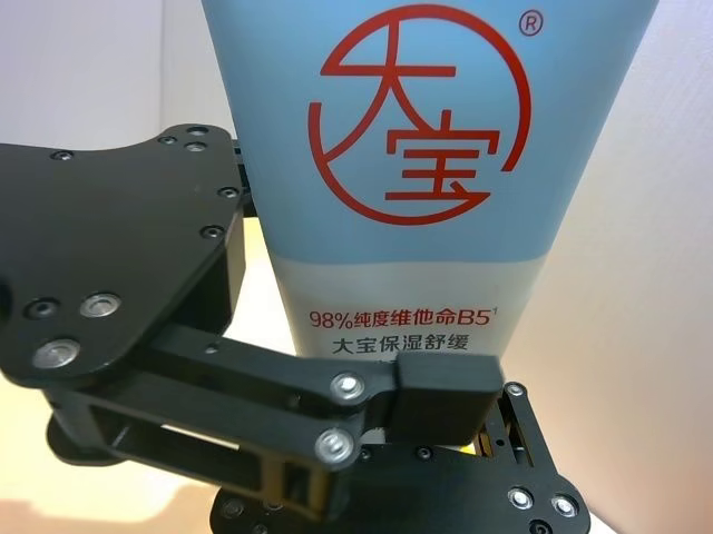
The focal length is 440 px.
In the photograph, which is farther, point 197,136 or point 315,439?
point 197,136

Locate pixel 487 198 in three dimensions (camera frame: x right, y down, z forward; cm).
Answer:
(2.5, -1.3, 8.5)

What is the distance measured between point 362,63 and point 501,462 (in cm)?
10.4

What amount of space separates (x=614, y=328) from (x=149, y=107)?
667 mm

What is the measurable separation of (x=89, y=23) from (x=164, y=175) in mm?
590

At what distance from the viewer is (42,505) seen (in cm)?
27.3

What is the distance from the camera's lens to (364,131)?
3.03 inches

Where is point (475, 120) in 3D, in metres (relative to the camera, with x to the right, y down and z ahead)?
(0.020, -0.026, 0.076)

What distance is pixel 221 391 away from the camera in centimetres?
8.1

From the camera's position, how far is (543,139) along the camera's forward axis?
7.9 cm

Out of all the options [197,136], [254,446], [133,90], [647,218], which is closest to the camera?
[254,446]

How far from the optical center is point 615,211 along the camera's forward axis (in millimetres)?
298

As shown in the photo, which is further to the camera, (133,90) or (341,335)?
(133,90)

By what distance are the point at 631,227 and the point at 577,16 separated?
274 millimetres

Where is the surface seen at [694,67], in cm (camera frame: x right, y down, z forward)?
(19.5, -11.6, 25.2)

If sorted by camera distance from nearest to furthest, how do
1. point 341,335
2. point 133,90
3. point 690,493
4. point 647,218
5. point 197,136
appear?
1. point 341,335
2. point 197,136
3. point 647,218
4. point 690,493
5. point 133,90

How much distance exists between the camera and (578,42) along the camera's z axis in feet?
0.226

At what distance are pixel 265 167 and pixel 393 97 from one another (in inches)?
1.07

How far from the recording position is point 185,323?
0.089 m

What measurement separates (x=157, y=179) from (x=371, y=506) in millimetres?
93

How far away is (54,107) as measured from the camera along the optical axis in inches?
21.93

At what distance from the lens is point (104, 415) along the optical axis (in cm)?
7.8

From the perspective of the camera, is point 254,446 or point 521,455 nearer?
point 254,446
